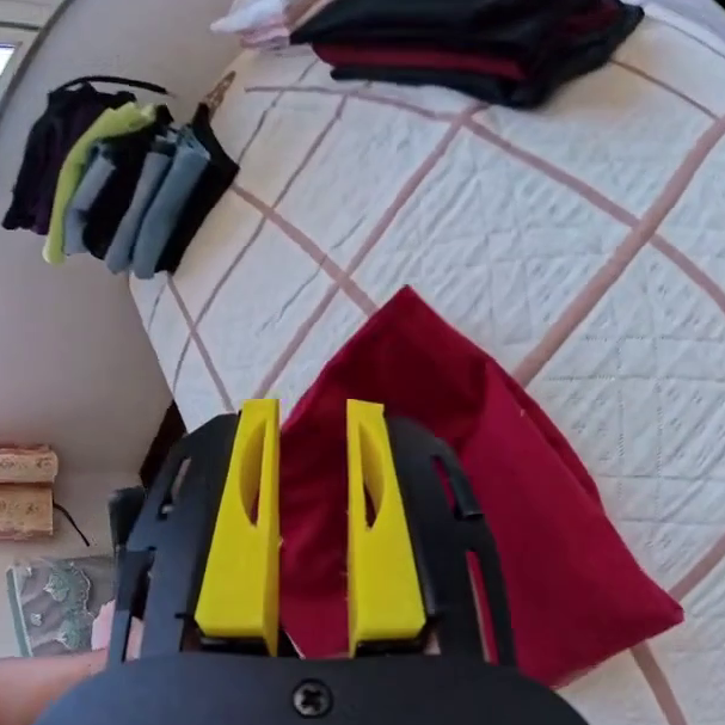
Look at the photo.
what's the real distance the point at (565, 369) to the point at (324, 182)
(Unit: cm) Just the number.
31.5

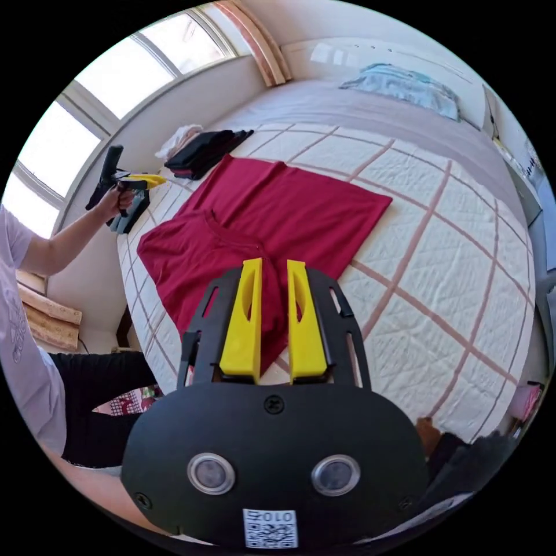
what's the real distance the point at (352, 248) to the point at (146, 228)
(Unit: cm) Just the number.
78.3

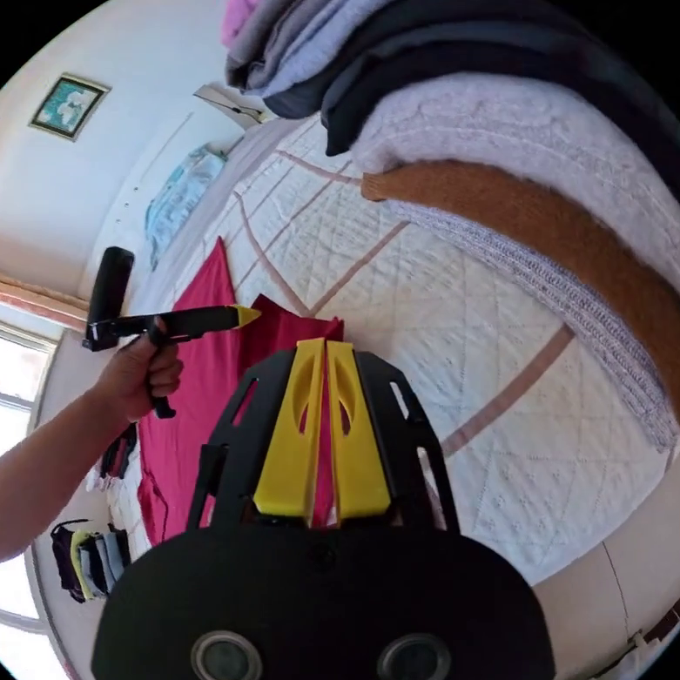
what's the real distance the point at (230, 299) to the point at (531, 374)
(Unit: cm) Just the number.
41.7

